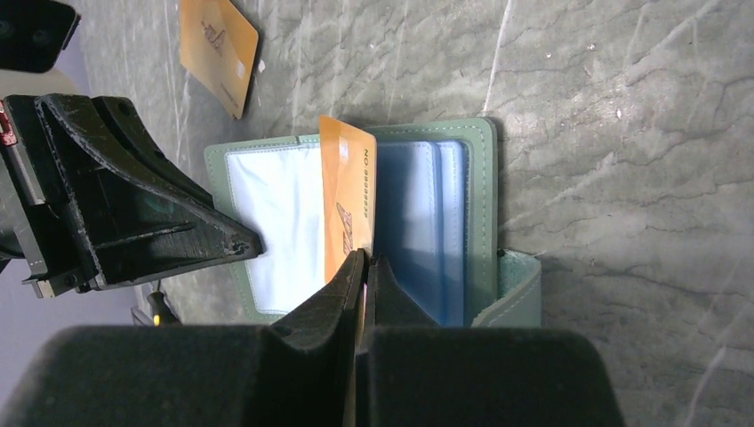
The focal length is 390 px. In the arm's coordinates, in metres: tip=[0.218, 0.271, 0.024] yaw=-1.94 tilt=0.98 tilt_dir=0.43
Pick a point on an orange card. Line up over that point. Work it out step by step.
Orange card: pixel (347, 210)
Going straight down, the gripper lands at: (396, 251)
Offset right in the picture ~ -0.012 m
Offset up in the picture ~ 0.018 m
Picture right, in the arm's axes = (cos(yaw), sin(yaw)) = (cos(-1.94), sin(-1.94)) = (-0.361, -0.933)
Picture up, in the arm's axes = (-sin(yaw), cos(yaw)) = (0.933, -0.361)
Move = offset right * picture right + offset up * picture up = -0.012 * (-0.361, -0.933) + 0.018 * (0.933, -0.361) = (0.021, 0.005) m
Target = tip + move = (0.218, 0.271) + (0.021, 0.005) = (0.239, 0.276) m
Distance to move = sqrt(0.021**2 + 0.005**2) = 0.022 m
Lined up to begin with (within 0.02 m)? 0.022 >= 0.02, so no
